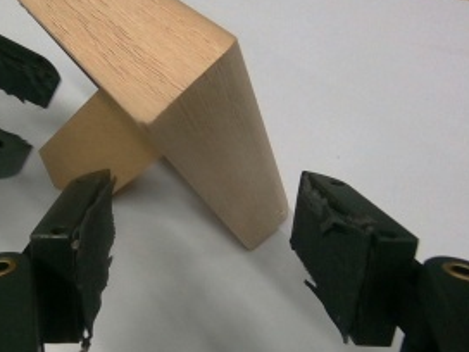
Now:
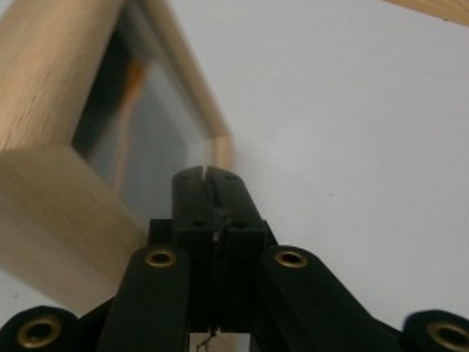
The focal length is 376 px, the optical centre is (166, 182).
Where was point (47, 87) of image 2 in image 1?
moved
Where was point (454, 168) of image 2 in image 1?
[456, 136]
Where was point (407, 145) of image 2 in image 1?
[414, 115]
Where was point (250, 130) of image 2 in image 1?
[265, 98]
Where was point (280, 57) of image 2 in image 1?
[296, 32]
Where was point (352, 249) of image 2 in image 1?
hidden
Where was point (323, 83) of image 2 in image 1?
[336, 57]
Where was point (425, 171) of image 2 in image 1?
[428, 139]
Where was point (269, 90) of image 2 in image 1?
[285, 62]
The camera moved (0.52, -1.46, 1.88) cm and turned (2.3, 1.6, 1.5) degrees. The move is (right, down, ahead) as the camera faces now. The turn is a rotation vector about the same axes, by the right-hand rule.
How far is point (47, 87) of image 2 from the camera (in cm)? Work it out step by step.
Same point in image 1: it moved, so can't triangulate
Depth by eye ≈ 8.3 cm
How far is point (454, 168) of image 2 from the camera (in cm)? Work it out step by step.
Same point in image 1: (456, 136)
Lens distortion: small
Corrected for the turn = (456, 136) rotated by (-2.3, -1.6, -1.5) degrees = (437, 145)
Disparity in y = 145 - 168 = -23 px
Pixels from centre = 145 - 182 = -37 px
Depth = (focal length × move down - pixels from centre × move ahead) / disparity = (376 × (-1.46) - (-37) × 1.88) / (-23) = (-548.96 - (-69.56)) / (-23) = -479.4 / (-23) = 20.8 cm
